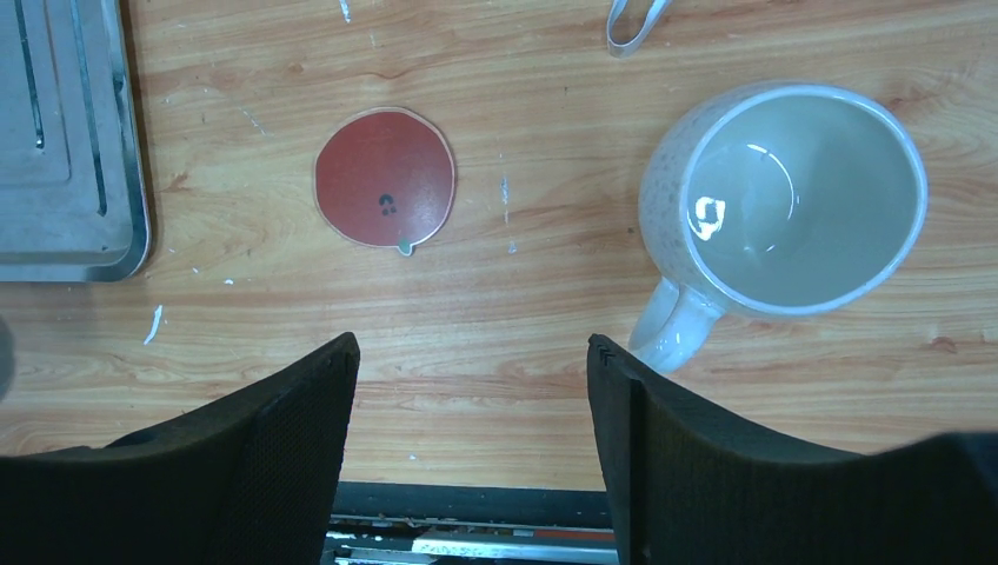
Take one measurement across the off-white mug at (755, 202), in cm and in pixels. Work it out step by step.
Physical size ≈ 8.4 cm
Edge pixels: (715, 97), (799, 315)
Size in pixels = √((799 - 715)² + (315 - 97)²) = 234 px
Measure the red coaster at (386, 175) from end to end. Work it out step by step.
Physical size ≈ 8.5 cm
Edge pixels: (338, 231), (437, 131)
Size in pixels = √((437 - 338)² + (231 - 131)²) = 141 px
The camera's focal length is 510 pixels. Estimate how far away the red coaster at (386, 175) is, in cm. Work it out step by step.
Depth = focal length · physical size / size in pixels = 510 · 8.5 / 141 = 30.7 cm
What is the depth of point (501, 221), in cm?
28.4
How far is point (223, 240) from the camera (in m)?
0.32
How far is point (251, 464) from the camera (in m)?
0.08
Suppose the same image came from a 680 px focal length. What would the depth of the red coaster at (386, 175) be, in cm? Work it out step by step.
Depth = focal length · physical size / size in pixels = 680 · 8.5 / 141 = 41.0 cm
